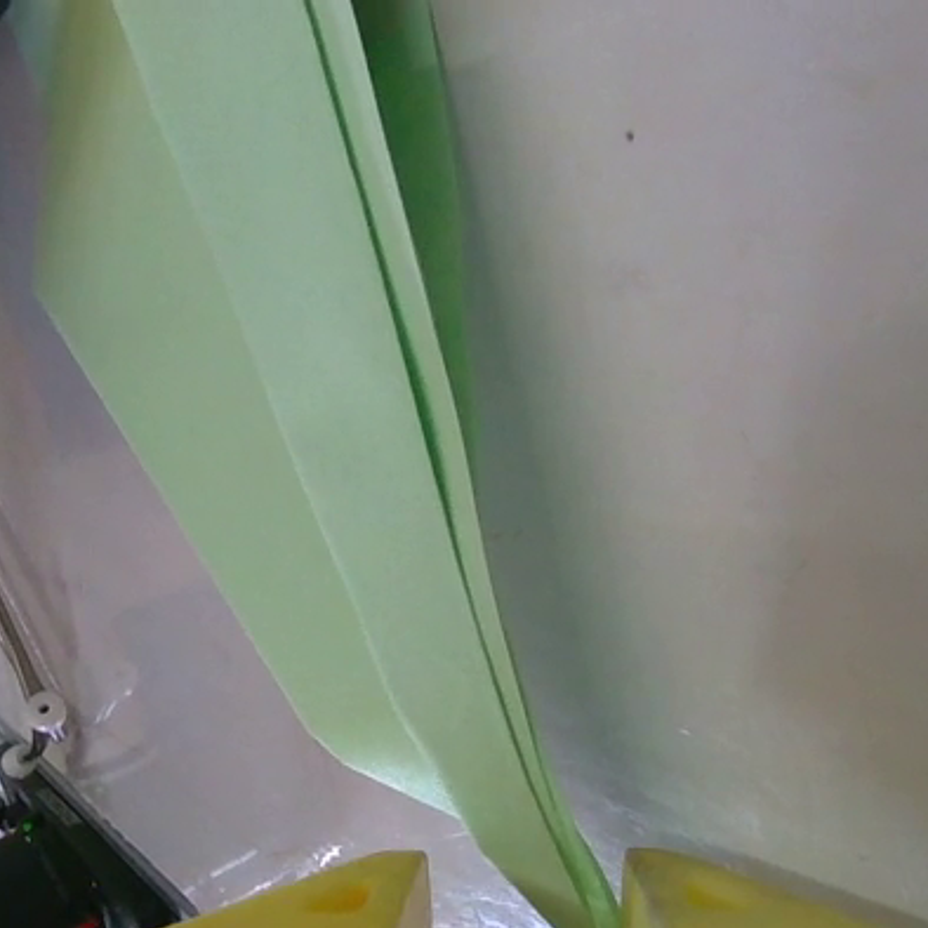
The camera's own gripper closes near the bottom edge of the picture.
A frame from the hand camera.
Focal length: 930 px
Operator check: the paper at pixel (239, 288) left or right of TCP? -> Left
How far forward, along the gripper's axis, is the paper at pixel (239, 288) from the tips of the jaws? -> 3.3cm
